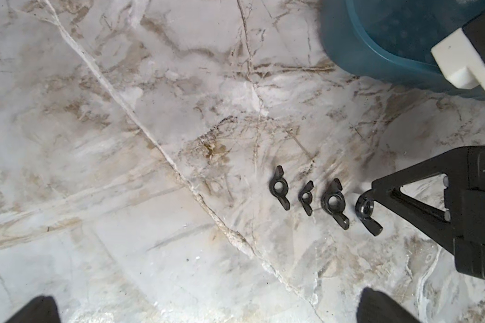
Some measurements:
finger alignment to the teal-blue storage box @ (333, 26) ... Right 10.3cm; up 4.5cm
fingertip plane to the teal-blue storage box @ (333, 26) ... 20.6cm
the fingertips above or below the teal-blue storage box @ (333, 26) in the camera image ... Below
